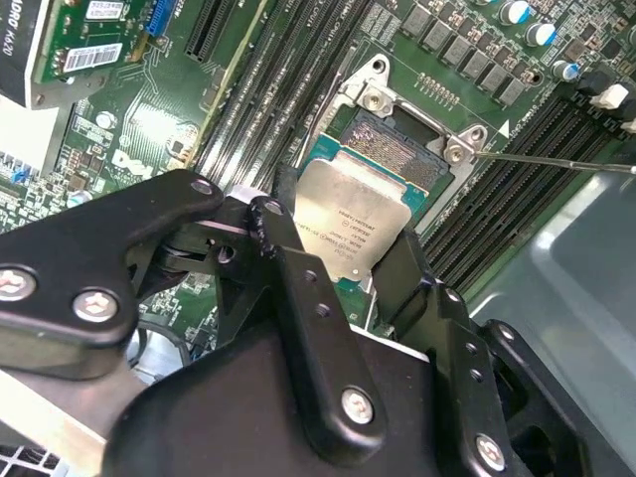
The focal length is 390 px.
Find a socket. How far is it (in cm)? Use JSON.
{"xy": [397, 149], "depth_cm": 18.4}
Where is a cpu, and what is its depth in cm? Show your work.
Location: (348, 223)
Edges: (297, 189), (393, 243)
Size in pixels = √((393 − 297)² + (243 − 189)²) = 110 px
Actual size ≈ 4.1 cm
Distance = focal length × actual size ÷ size in pixels = 390 × 4.1 ÷ 110 = 14.5 cm
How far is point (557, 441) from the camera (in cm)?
8.8
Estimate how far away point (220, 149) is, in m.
0.18
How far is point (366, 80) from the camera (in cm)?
17.0
